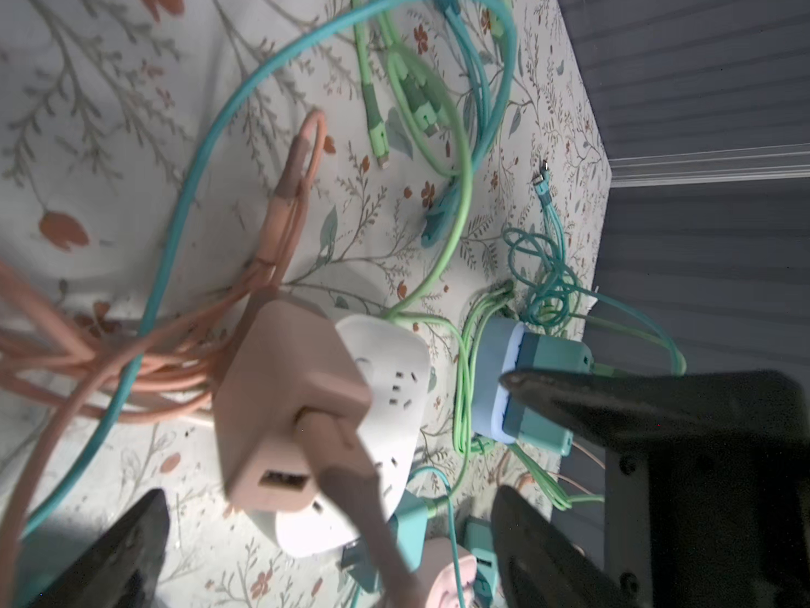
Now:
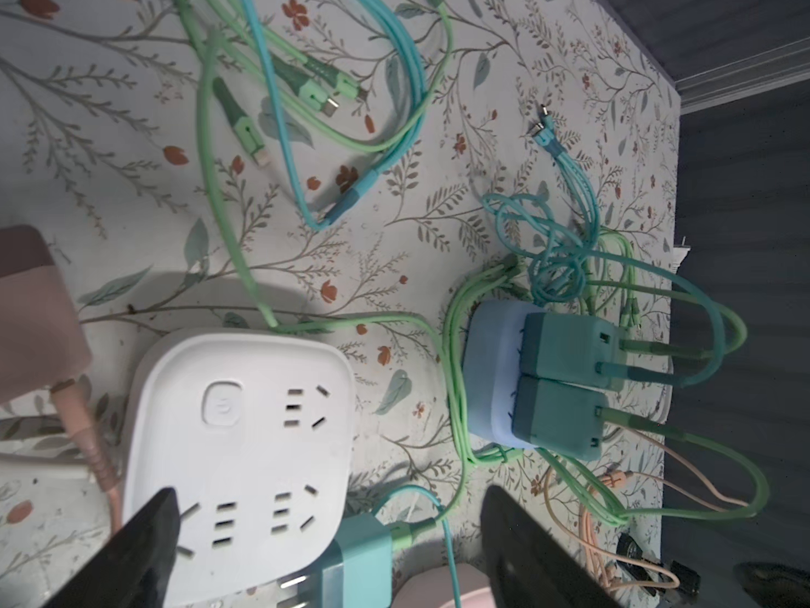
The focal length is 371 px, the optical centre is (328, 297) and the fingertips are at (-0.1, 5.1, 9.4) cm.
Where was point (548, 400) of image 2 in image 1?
[536, 405]
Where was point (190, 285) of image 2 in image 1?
[319, 266]
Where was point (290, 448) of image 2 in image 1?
[389, 423]
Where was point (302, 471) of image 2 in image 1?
[392, 444]
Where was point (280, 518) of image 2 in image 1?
[375, 484]
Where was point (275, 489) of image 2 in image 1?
[376, 458]
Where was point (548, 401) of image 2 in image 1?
[536, 405]
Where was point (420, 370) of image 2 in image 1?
[443, 368]
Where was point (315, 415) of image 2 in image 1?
[406, 396]
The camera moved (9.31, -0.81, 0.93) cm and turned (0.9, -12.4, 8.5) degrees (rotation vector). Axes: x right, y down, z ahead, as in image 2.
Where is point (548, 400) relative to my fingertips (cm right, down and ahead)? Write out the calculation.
In image 1: (536, 405)
Lens distortion: small
Corrected for the turn = (536, 405) rotated by (-0.9, 12.4, -8.5) degrees = (677, 386)
Shift in x = 677 - 548 = 129 px
Pixels from centre = 677 - 328 = 349 px
Depth = (focal length · move right - pixels from centre · move ahead) / shift = (371 · 9.31 - 349 · 0.93) / 129 = (3454.01 - 324.57) / 129 = 3129.44 / 129 = 24.3 cm
Right of the camera ≈ 14.5 cm
Down from the camera ≈ 6.3 cm
Offset = (right, down, depth) - fingertips = (14.5, 6.3, 24.3) - (-0.1, 5.1, 9.4) = (14.6, 1.2, 14.9) cm
Between the fingers? no
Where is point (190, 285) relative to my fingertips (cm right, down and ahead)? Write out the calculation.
In image 1: (319, 266)
Lens distortion: small
Corrected for the turn = (319, 266) rotated by (-0.9, 12.4, -8.5) degrees = (396, 267)
Shift in x = 396 - 190 = 206 px
Pixels from centre = 396 - 328 = 68 px
Depth = (focal length · move right - pixels from centre · move ahead) / shift = (371 · 9.31 - 68 · 0.93) / 206 = (3454.01 - 63.24) / 206 = 3390.77 / 206 = 16.5 cm
Right of the camera = (x - centre x) · depth / focal length = (190 - 328) · 16.5 / 371 = -6.1 cm
Down from the camera = (y - centre y) · depth / focal length = (285 - 297) · 16.5 / 371 = -0.5 cm
Offset = (right, down, depth) - fingertips = (-6.1, -0.5, 16.5) - (-0.1, 5.1, 9.4) = (-6.0, -5.6, 7.1) cm
Between the fingers? no
